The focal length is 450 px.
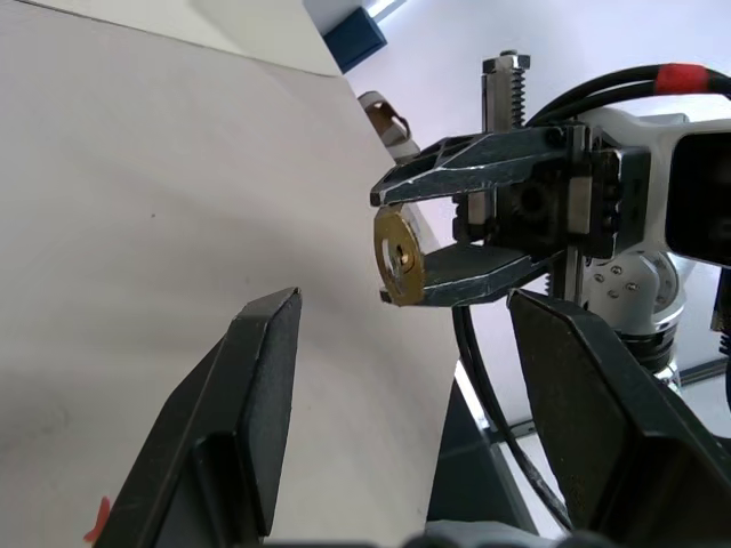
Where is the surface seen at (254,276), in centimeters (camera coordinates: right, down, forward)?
(-6.4, 0.0, 25.9)

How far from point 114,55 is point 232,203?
102mm

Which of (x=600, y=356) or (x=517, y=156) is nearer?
(x=600, y=356)

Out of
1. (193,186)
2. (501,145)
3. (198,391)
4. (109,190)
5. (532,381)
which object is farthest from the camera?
(193,186)

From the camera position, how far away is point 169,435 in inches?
2.41

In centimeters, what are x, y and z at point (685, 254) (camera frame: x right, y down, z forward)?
(11.1, -0.8, 15.4)

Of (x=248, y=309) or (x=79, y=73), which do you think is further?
(x=79, y=73)

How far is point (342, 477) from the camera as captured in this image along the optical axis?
237 mm

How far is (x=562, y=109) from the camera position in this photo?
165 millimetres

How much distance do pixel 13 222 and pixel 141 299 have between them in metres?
0.052

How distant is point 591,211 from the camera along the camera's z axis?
0.485 feet

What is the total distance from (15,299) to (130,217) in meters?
0.067

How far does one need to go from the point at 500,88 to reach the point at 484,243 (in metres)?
0.057

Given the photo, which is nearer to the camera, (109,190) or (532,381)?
(532,381)

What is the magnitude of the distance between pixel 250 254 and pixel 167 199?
57 millimetres

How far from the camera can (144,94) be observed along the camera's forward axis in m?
0.253

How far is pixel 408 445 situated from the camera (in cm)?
31.3

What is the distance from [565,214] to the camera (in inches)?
6.02

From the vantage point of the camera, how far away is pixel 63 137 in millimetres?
192

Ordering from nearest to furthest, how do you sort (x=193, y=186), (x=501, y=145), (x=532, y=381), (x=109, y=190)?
(x=532, y=381) → (x=501, y=145) → (x=109, y=190) → (x=193, y=186)

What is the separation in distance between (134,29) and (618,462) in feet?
1.082

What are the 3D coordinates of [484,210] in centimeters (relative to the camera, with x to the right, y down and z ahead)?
(4.4, -2.5, 16.7)

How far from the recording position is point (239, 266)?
252 millimetres
